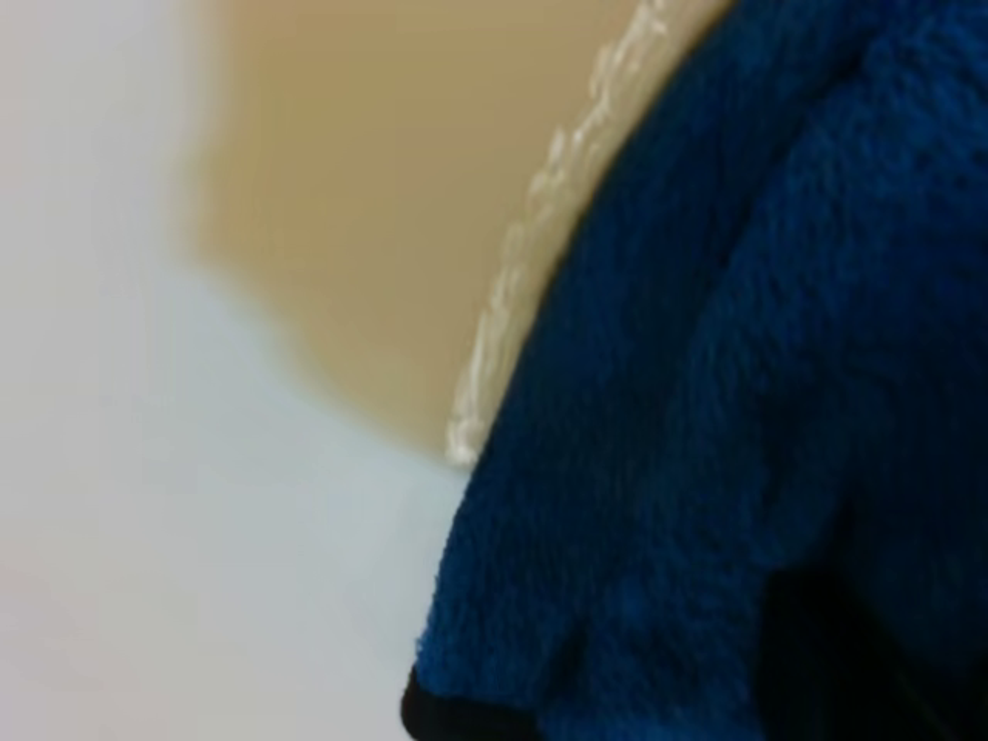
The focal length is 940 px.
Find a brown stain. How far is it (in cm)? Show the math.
Position in the image: (371, 203)
Edges: (223, 88), (510, 214)
Size in pixels = √((510 − 223)² + (214 − 88)²) = 313 px
Physical size ≈ 3.9 cm
Depth = focal length × physical size / size in pixels = 940 × 3.9 / 313 = 11.7 cm
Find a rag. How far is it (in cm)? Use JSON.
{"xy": [724, 417], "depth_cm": 11.9}
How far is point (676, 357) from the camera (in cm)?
12.1
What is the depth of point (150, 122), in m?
0.122
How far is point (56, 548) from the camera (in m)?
0.165
